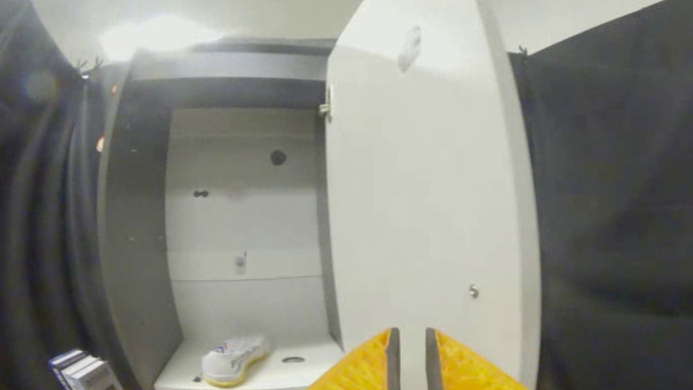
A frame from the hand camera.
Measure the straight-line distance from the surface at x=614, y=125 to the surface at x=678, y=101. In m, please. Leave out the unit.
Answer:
0.242
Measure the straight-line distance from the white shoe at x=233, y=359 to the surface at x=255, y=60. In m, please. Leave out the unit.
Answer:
0.545
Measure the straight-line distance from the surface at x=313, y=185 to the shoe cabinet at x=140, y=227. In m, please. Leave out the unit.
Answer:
0.411
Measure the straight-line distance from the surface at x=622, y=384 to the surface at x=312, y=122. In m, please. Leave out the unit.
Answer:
1.259
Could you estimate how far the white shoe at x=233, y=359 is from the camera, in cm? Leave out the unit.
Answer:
43.1
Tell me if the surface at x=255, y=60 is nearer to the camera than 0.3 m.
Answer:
no
